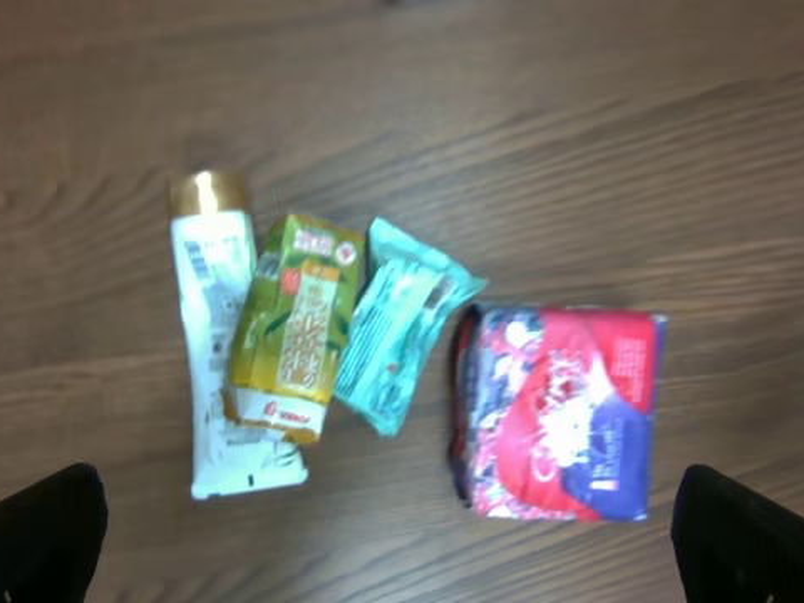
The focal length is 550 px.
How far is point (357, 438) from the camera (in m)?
0.38
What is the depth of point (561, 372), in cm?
32.9
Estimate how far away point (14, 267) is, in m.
0.37
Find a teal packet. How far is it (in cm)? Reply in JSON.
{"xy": [421, 285], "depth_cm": 35.3}
